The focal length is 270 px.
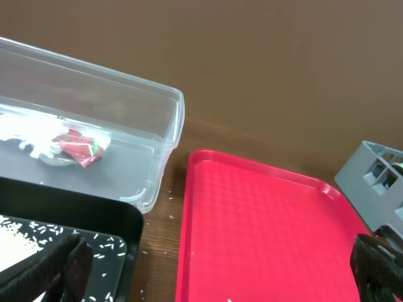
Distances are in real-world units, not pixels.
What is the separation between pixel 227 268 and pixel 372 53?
0.538m

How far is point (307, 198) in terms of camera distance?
18.41 inches

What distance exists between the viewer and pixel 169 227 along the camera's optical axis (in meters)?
0.327

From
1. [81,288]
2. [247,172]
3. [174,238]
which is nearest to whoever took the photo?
[81,288]

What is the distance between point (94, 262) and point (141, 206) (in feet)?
0.281

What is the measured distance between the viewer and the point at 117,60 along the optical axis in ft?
1.841

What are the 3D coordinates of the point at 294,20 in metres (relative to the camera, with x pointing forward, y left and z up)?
(0.520, -0.184, 0.256)

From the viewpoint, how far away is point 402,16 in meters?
0.514

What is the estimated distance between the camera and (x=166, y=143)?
0.950 feet

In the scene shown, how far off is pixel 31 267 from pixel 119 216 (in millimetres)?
219

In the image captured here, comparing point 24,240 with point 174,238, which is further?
point 174,238

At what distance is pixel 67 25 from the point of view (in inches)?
20.78

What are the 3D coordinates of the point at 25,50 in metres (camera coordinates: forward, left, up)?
(0.391, 0.241, 0.138)

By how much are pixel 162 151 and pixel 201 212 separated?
0.115 metres

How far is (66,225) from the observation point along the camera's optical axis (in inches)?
11.27

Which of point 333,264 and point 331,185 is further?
point 331,185

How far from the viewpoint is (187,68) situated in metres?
0.568
